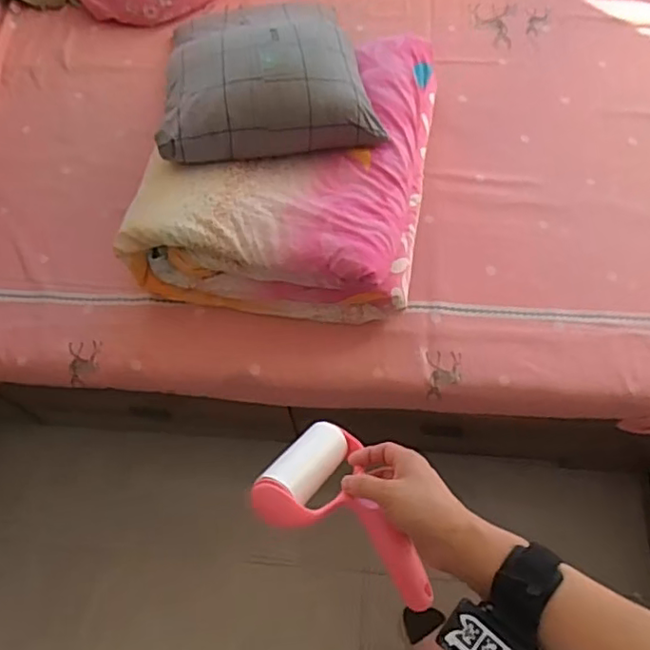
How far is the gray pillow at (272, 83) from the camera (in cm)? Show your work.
Opposite edges: (156, 145), (379, 120)
Actual span ≈ 37.6 cm
Apparent span = √((379 - 156)² + (145 - 120)²) = 224 px
Focal length ≈ 600 px
Depth = focal length · actual span / apparent span = 600 · 37.6 / 224 = 100.7 cm
